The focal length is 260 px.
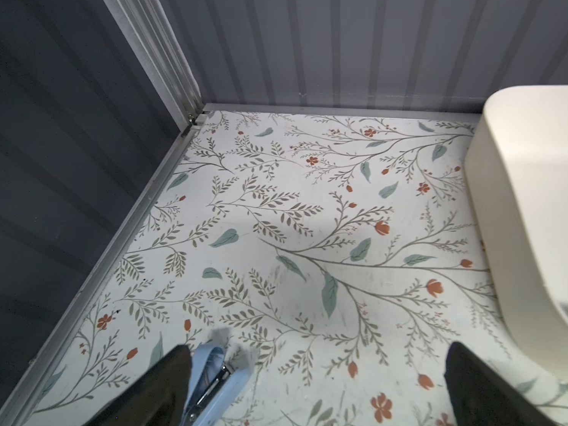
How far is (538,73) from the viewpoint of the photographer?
29.8 cm

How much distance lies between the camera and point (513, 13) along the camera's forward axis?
0.871 ft

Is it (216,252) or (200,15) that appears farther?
(200,15)

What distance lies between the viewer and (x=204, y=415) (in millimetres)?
195

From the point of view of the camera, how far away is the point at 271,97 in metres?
0.442

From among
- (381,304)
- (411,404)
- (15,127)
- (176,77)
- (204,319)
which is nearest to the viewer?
(411,404)

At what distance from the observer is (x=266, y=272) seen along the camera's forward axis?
0.267m

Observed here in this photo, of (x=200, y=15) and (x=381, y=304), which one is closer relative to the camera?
(x=381, y=304)

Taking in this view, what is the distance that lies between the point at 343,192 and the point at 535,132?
233 millimetres

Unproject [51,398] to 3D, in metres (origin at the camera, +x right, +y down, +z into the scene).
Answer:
(-0.195, 0.147, 0.245)

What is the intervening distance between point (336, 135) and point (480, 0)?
21.7 centimetres

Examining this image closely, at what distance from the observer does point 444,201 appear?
270 mm

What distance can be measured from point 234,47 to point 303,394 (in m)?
0.426

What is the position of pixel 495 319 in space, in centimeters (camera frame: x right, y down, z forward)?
(18.2, 8.6, 20.0)

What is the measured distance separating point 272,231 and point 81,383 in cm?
20.6

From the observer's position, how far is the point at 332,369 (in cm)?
21.0

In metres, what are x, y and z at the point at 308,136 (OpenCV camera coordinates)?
(0.036, -0.102, 0.365)

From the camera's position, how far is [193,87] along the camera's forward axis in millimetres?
467

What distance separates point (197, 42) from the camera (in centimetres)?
40.8

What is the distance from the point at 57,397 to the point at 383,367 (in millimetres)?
277

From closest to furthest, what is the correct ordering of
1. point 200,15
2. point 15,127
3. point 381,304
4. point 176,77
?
point 381,304 → point 15,127 → point 200,15 → point 176,77

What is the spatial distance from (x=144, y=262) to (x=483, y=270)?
0.349 meters

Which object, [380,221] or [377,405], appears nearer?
[377,405]
